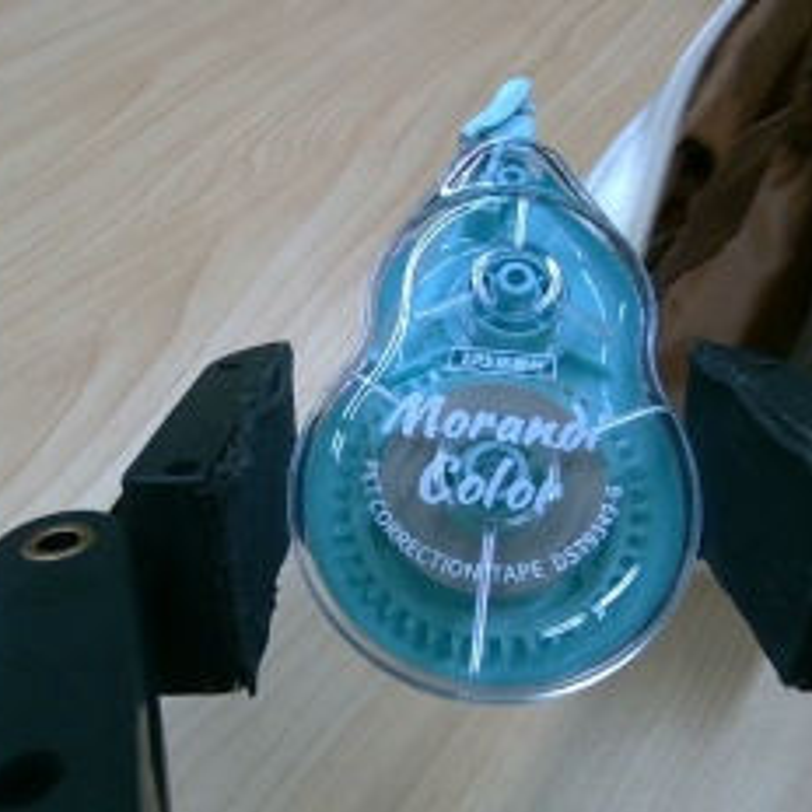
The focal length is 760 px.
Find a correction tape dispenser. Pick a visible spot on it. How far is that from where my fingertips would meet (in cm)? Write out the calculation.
Where the fingertips would meet: at (471, 387), depth ≈ 10.8 cm
Correction tape dispenser: at (495, 509), depth ≈ 8.5 cm
Forward = object depth − fingertip depth = 8.5 − 10.8 = -2.3 cm
Right of the fingertips ≈ 0.2 cm
Down from the fingertips ≈ 1.5 cm
Straight-line distance = √(forward² + right² + down²) = √((-2.3)² + 0.2² + 1.5²) = 2.8 cm
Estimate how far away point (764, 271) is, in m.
0.247
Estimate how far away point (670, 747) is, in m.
0.185
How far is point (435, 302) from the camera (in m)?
0.095
